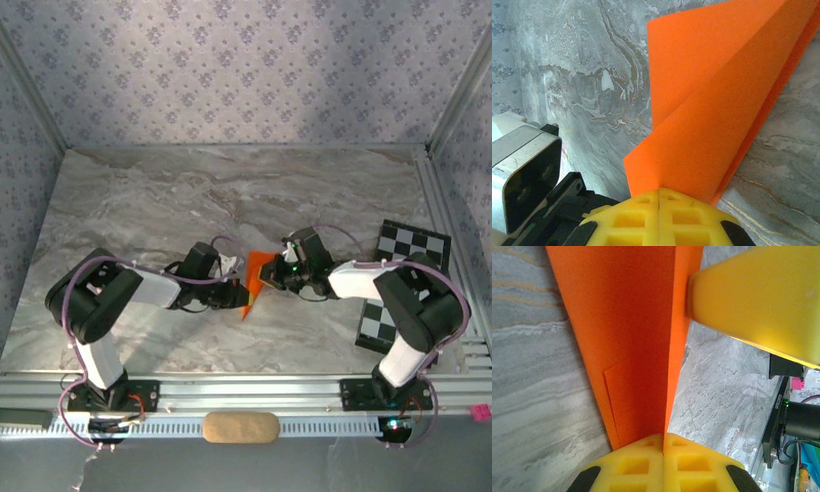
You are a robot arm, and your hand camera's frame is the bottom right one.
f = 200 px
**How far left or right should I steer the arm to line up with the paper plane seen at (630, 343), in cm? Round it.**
1 centimeter to the left

